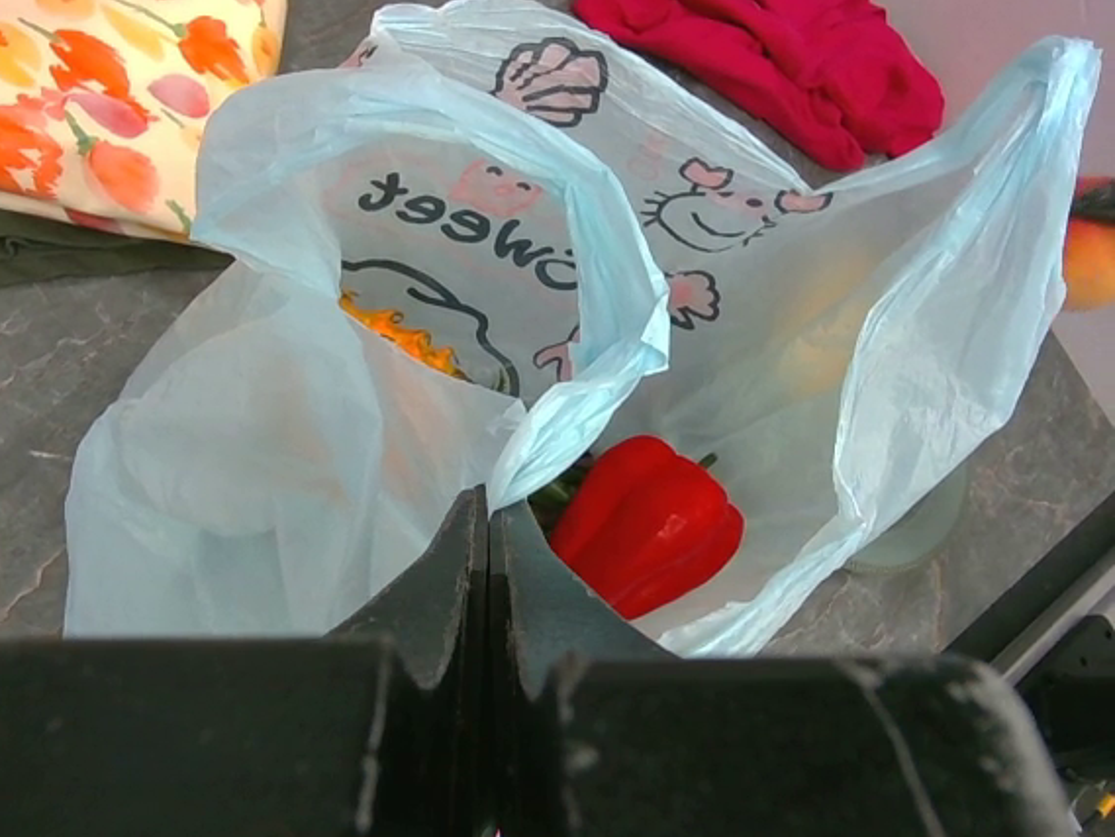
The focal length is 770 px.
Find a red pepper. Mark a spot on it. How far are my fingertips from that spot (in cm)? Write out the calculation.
Where the fingertips would meet: pixel (490, 506), depth ≈ 14.9 cm
Red pepper: pixel (645, 524), depth ≈ 35.8 cm
Ahead = object depth - fingertip depth = 35.8 - 14.9 = 20.9 cm
Right of the fingertips ≈ 7.0 cm
Down from the fingertips ≈ 3.4 cm
Total distance = √(ahead² + right² + down²) = √(20.9² + 7.0² + 3.4²) = 22.3 cm
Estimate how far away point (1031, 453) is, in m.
0.60
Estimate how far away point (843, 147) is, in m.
0.61
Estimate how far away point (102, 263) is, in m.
0.38
